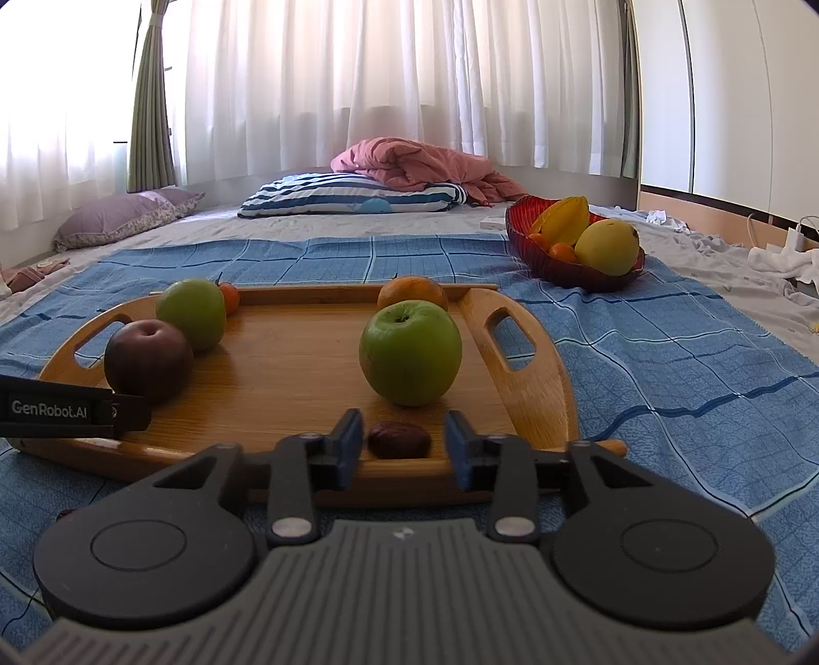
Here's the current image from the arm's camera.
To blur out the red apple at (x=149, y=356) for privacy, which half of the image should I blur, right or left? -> left
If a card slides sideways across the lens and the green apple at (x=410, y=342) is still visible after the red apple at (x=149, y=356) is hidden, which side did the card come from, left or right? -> left
